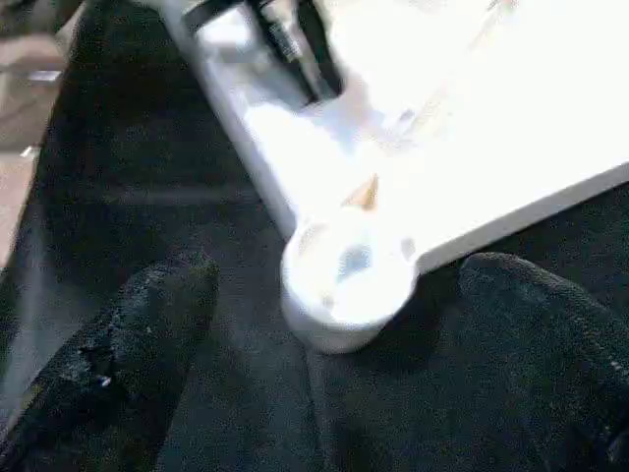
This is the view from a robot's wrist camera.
Prompt: Looking at this photo, what's the depth of the spot at (108,438), in metres? Answer in JSON.
Response: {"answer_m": 0.060}

Prompt: Kindly provide the distance between the spot at (149,259) and the spot at (179,322). Use metres. Answer in JSON.
Response: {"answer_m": 0.115}

Prompt: Is the spot at (518,445) out past 0.31 metres from the camera? Answer in JSON.
Response: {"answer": false}

Prompt: I'd like to know which is nearer the camera: the spot at (129,314) or the spot at (149,259). Answer in JSON.
Response: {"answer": "spot at (129,314)"}

